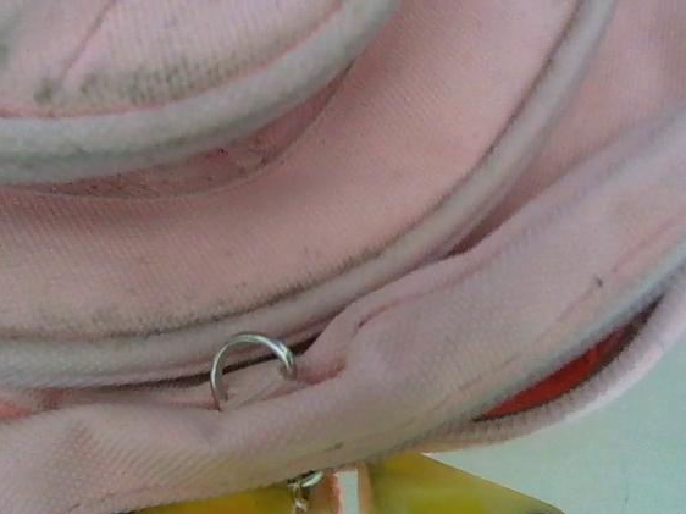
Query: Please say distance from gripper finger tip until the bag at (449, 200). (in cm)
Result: About 5.5 centimetres.
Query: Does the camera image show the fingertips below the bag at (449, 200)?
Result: Yes.
